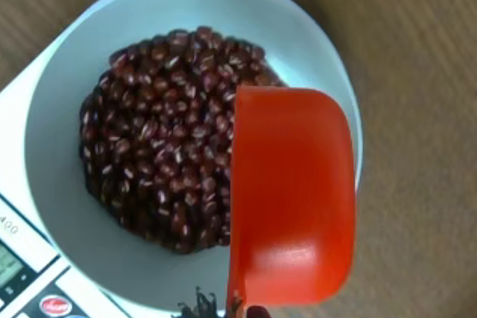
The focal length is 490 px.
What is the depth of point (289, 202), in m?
0.105
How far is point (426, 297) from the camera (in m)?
0.280
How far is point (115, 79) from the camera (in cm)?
20.1
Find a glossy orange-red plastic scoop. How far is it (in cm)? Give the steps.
Pixel: (294, 186)
Edge pixels: (290, 305), (296, 89)
Span in the image = √((296 − 290)² + (305 − 89)²) = 216 px
Real span ≈ 5.0 cm
Distance = focal length × real span ÷ span in the image = 490 × 5.0 ÷ 216 = 11.3 cm
